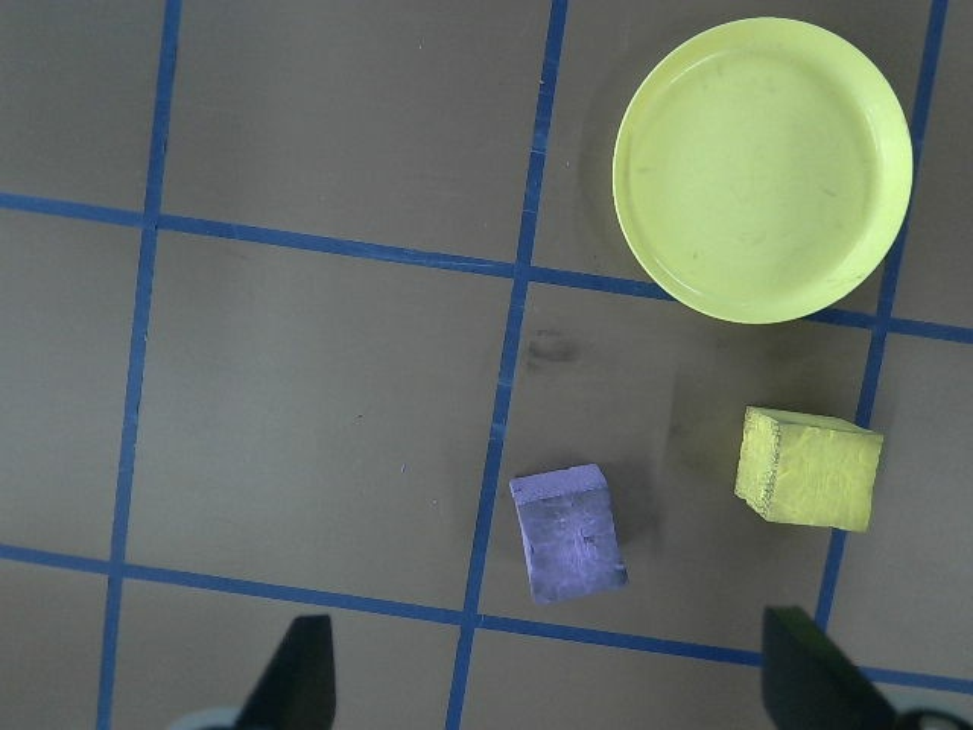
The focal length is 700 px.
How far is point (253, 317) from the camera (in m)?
0.463
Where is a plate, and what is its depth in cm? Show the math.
Location: (760, 169)
Endpoints: (653, 279), (870, 62)
Size in the image = sqrt((870 - 653)^2 + (279 - 62)^2) = 307 px
Physical size: about 18.5 cm
Distance from the camera = focal length * physical size / size in the image = 700 * 18.5 / 307 = 42.2 cm
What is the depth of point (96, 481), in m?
0.476
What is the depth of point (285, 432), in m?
0.471
